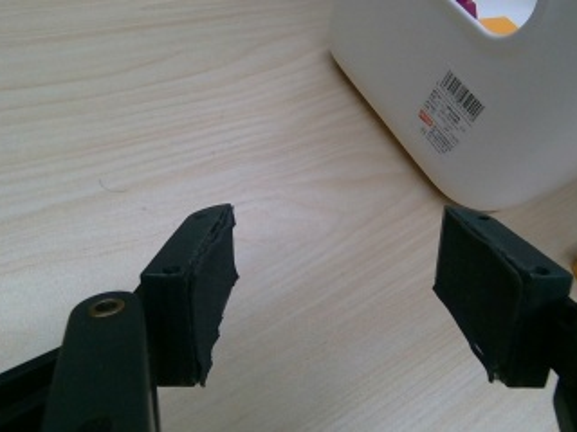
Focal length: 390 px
Out of the white plastic bin at (543, 108) and the spot at (431, 306), which is closer in? Tell me briefly.
=> The white plastic bin at (543, 108), I think.
Let me know the depth of the spot at (233, 83). Tell me briefly.
=> I'd estimate 23.7 centimeters.
camera to the spot at (26, 263) distance pls
Tell me briefly.
=> Somewhere near 16.2 centimeters.
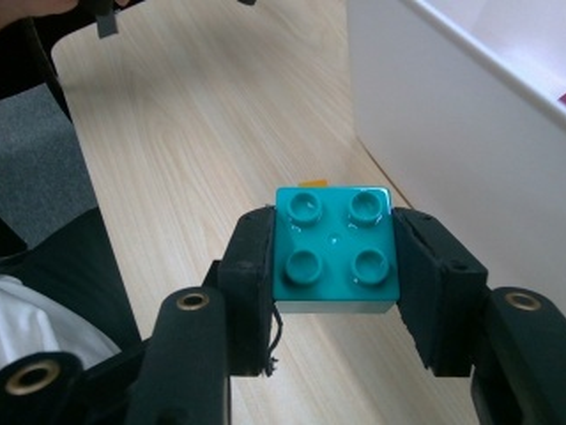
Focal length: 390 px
Out of the teal square four-stud plastic brick at (333, 248) and the spot at (435, 394), which is closer in? Tell me briefly.
=> The teal square four-stud plastic brick at (333, 248), I think.
Let me know the depth of the spot at (18, 110). Tell me briefly.
=> I'd estimate 140.0 centimeters.
camera to the spot at (204, 50) distance pls
Tell me briefly.
=> Somewhere near 38.3 centimeters.
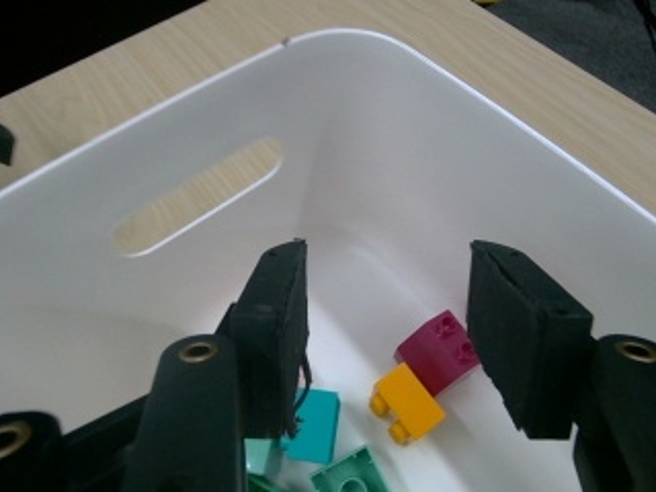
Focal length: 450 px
Out of the spot at (603, 361) and the orange brick at (408, 404), which is closer in? Tell me briefly.
=> The spot at (603, 361), I think.
Let me know the depth of the magenta brick at (439, 351). Tell me briefly.
=> I'd estimate 22.1 centimeters.
camera to the spot at (343, 468) distance pls
Tell me briefly.
=> Somewhere near 21.1 centimeters.
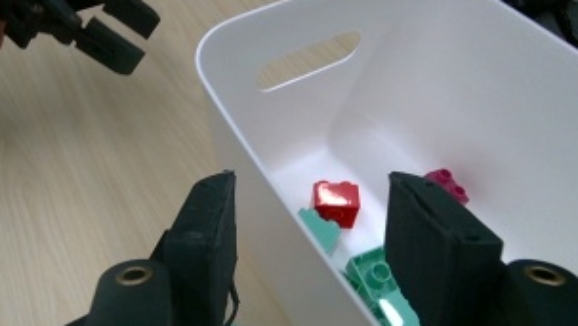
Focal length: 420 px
Out of the red brick at (336, 204) and the spot at (166, 65), which is closer in? Tell me briefly.
=> The red brick at (336, 204), I think.
Let me know the depth of the spot at (405, 105). Tell me briefly.
=> I'd estimate 33.6 centimeters.
camera to the green brick at (388, 300) distance pls
Tell me briefly.
=> Somewhere near 26.0 centimeters.
